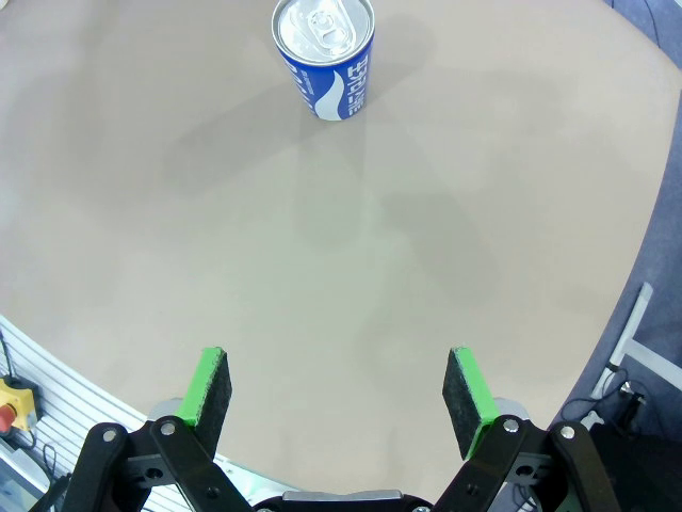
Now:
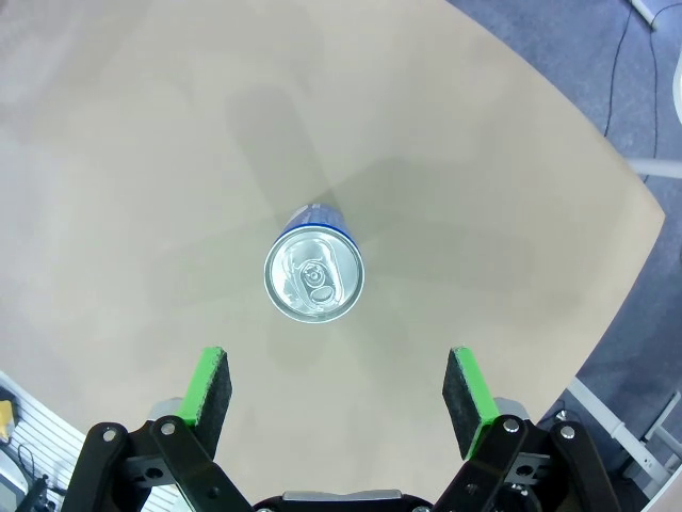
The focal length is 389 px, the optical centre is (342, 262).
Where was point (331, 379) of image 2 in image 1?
[371, 256]
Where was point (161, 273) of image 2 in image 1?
[178, 161]
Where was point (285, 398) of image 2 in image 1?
[319, 290]
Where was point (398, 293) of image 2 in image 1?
[428, 145]
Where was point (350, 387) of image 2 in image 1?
[393, 266]
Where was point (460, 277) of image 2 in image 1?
[491, 124]
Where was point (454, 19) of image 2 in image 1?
out of view
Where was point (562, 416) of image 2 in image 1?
[627, 388]
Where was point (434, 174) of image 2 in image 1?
[439, 28]
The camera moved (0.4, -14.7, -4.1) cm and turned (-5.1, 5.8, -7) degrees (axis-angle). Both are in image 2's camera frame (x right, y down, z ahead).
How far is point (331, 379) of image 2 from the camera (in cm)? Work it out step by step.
Match in image 1: (371, 256)
Lens distortion: small
With the camera's turn undone = (371, 256) rotated by (5.1, -5.8, 7) degrees = (334, 223)
Disparity in y = 223 - 379 = -156 px
Pixels from centre = 223 - 262 = -39 px
Depth = (focal length * move down - pixels from centre * move ahead) / disparity = (389 * (-14.7) - (-39) * (-4.1)) / (-156) = (-5718.3 - 159.9) / (-156) = -5878.2 / (-156) = 37.7 cm
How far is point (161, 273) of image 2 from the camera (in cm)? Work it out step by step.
Match in image 1: (178, 161)
Lens distortion: too large to triangulate
Depth by eye: about 33.3 cm
